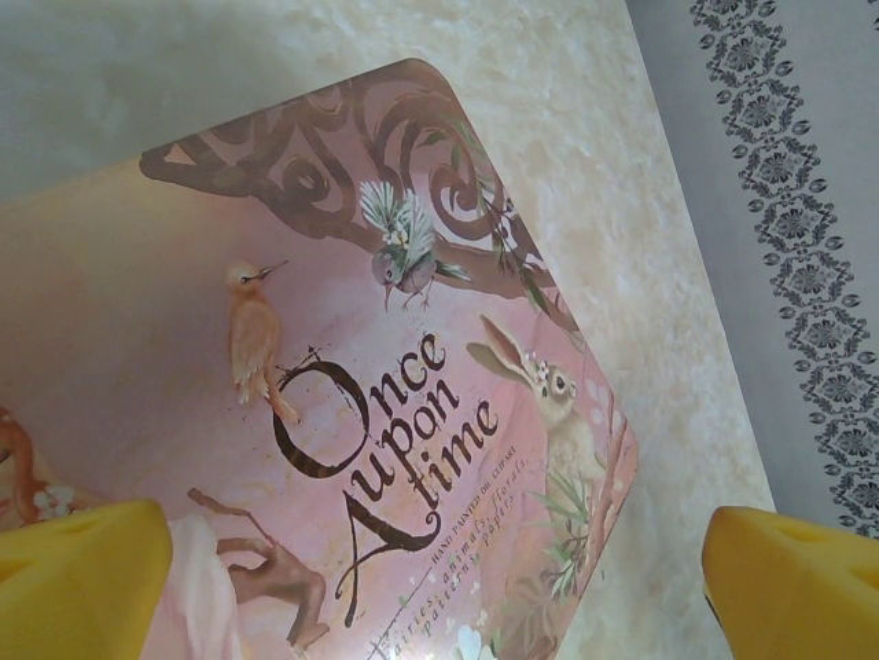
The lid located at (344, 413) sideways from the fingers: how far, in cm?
2.2 centimetres to the left
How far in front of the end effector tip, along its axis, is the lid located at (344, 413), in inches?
About 1.6 inches
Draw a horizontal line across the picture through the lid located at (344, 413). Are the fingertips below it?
Yes
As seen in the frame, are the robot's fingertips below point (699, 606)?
No
